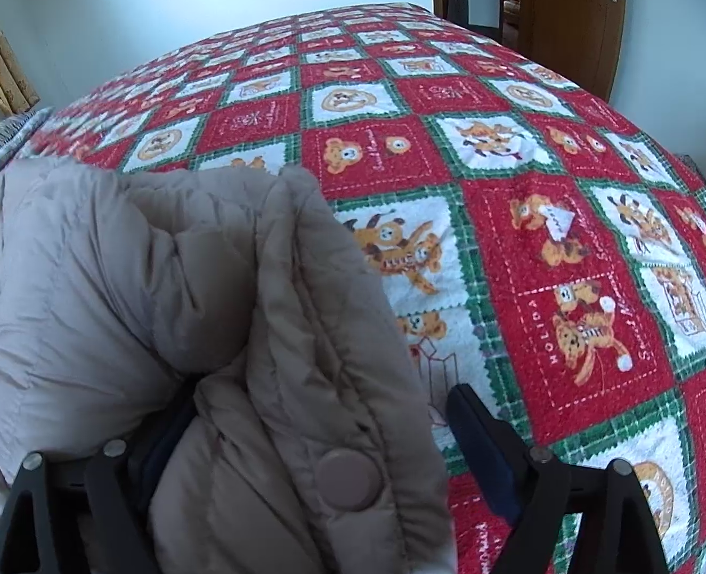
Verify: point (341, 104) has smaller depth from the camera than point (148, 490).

nope

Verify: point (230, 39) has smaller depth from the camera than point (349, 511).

nope

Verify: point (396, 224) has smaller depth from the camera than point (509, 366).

nope

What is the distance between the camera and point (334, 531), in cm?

6.2 centimetres

